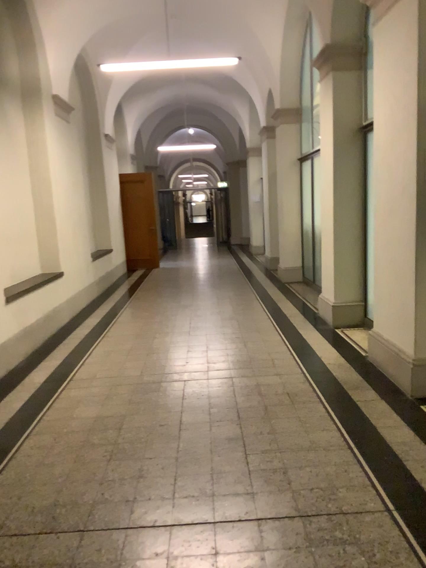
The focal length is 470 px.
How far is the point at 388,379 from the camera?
3.68 meters

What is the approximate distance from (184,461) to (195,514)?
478 millimetres

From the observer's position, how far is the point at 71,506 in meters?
2.34

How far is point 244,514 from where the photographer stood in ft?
7.23

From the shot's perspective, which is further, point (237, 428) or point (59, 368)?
point (59, 368)

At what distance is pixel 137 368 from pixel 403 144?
2.86 meters

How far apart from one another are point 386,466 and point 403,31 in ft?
9.15

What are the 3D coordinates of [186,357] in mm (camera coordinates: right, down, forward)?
(-263, 717, 4508)

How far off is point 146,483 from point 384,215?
2631mm

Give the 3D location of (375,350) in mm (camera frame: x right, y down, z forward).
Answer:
(1369, 580, 4004)

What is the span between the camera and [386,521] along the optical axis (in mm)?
2105

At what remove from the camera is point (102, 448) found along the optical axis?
9.48 ft

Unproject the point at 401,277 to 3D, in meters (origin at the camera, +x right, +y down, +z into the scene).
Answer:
(1.42, -0.04, 3.56)

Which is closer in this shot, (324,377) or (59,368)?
(324,377)

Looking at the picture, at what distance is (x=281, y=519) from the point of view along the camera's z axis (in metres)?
2.16

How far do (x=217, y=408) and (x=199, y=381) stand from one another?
553mm

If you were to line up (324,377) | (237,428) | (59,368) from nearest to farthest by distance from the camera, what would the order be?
(237,428) < (324,377) < (59,368)

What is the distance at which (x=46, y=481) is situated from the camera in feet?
8.41

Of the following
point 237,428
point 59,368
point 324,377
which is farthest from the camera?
point 59,368

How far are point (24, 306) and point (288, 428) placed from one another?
3144 millimetres

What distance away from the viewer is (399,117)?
3.39 metres

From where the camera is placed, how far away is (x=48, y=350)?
4.84 m
